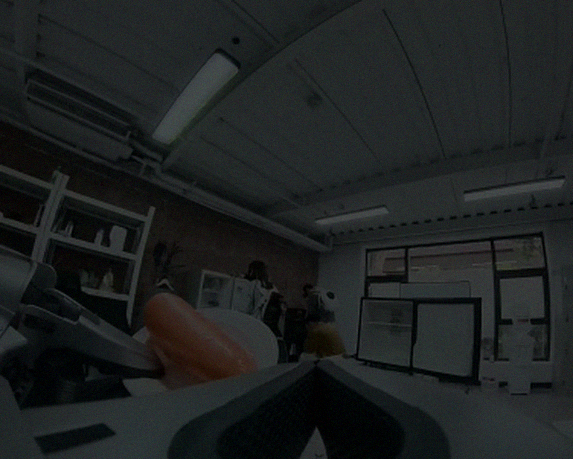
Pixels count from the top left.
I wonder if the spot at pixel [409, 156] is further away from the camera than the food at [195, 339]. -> Yes.
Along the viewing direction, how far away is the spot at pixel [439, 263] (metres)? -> 3.69 m.
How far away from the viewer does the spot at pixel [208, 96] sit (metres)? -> 1.53 m.
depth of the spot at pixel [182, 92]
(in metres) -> 1.50 m.
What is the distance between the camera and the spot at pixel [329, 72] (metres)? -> 1.59 m.
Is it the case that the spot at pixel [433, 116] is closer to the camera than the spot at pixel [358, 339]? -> No.
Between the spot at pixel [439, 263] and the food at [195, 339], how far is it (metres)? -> 4.62 m.
